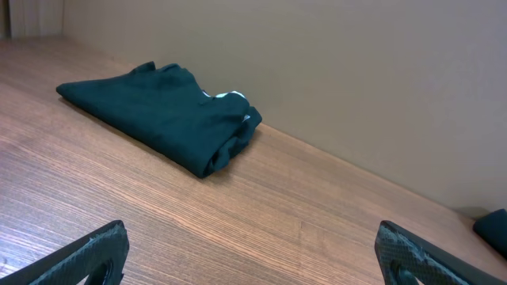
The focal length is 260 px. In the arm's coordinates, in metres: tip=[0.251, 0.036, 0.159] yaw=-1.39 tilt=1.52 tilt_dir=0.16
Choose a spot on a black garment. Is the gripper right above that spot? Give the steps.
Black garment: at (150, 101)
Spot straight below the gripper: below the image
Error right in the image ≈ -0.131 m
Error up in the image ≈ 0.343 m
Image right, in the arm's axes = (cos(yaw), sin(yaw)) = (cos(-1.39), sin(-1.39)) = (0.180, -0.984)
Image up, in the arm's axes = (-sin(yaw), cos(yaw)) = (0.984, 0.180)
Move = error right × image right + error up × image up = -0.131 × (0.180, -0.984) + 0.343 × (0.984, 0.180) = (0.314, 0.191) m
Target = tip + move = (0.251, 0.036) + (0.314, 0.191) = (0.565, 0.227) m
Length of the move = √(0.314² + 0.191²) = 0.368 m
Lined up (within 0.02 m)? 0.368 ≥ 0.02, so no
